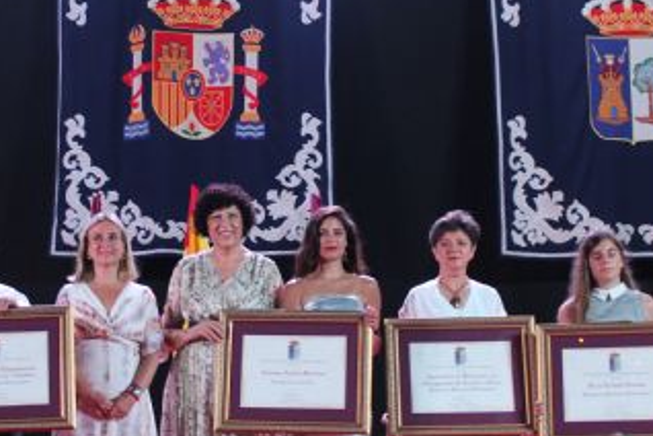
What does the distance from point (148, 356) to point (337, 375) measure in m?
0.73

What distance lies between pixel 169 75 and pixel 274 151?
75 centimetres

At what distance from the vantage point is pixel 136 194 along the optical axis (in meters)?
8.91

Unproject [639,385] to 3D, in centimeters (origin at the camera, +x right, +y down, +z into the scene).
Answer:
(119, 63, 612)

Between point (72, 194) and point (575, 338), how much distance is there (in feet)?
12.2

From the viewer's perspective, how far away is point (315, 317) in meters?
5.90

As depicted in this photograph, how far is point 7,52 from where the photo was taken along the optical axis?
922 cm

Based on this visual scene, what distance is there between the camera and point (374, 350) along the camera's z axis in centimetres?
603

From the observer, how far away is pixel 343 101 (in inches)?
367

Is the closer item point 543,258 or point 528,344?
point 528,344

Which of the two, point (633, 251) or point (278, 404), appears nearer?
point (278, 404)

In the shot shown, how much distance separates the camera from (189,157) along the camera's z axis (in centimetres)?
897

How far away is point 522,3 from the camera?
9.33 meters

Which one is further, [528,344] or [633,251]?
[633,251]

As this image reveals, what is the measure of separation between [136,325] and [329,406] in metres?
0.80

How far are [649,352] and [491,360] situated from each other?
0.61 m

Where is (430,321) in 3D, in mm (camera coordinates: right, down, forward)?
(391, 392, 6063)

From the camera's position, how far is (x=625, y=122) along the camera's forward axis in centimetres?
927

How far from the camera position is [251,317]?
5.86 m

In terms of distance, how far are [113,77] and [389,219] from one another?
1.78 meters

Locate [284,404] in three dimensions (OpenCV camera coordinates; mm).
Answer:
(-155, 681, 5855)
